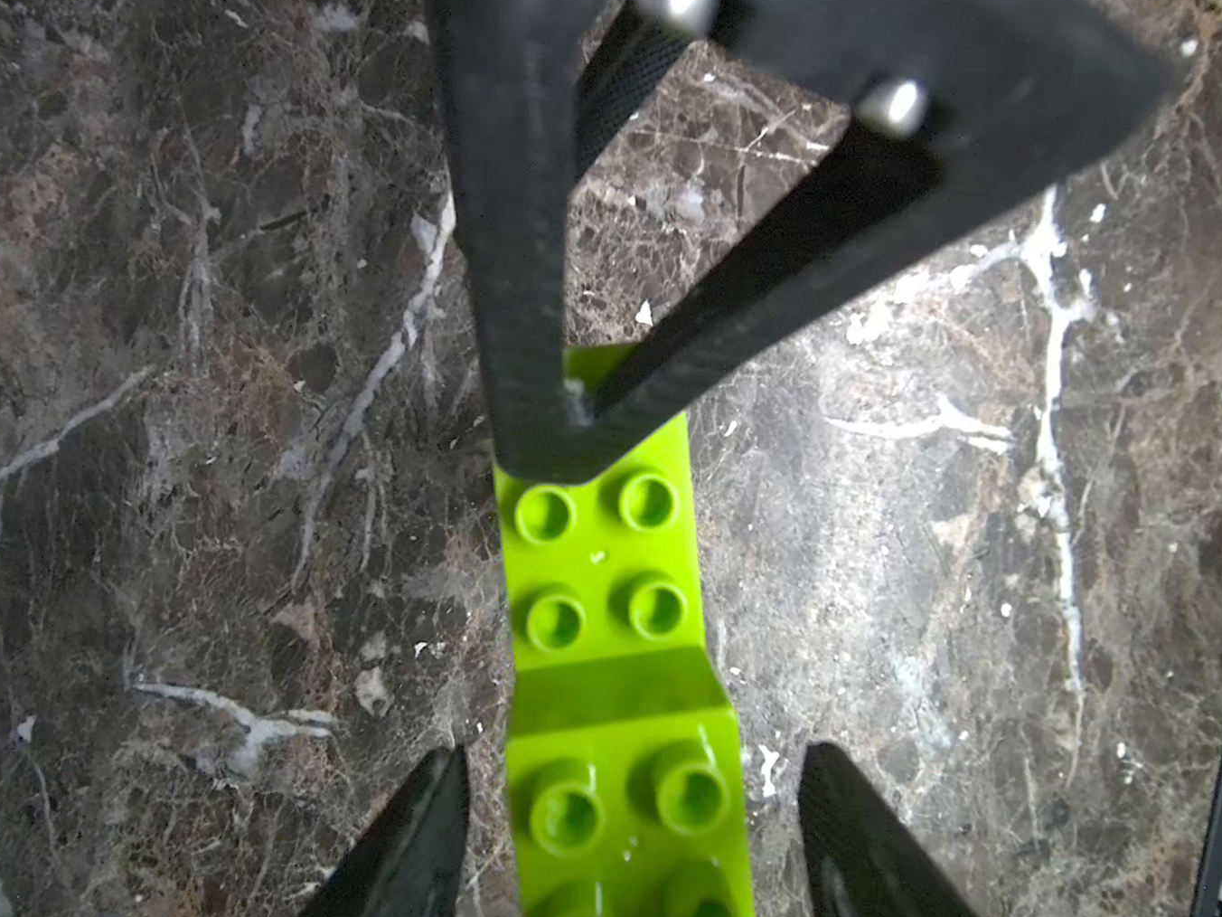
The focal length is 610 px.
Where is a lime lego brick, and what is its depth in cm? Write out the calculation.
Location: (624, 733)
Endpoints: (511, 714), (721, 686)
Apparent span = sqrt((721 - 511)^2 + (714 - 686)^2) = 212 px
True span ≈ 3.1 cm
Distance from the camera = focal length * true span / apparent span = 610 * 3.1 / 212 = 8.9 cm
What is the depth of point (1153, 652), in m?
0.239
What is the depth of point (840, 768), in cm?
8.5
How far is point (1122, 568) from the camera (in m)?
0.237
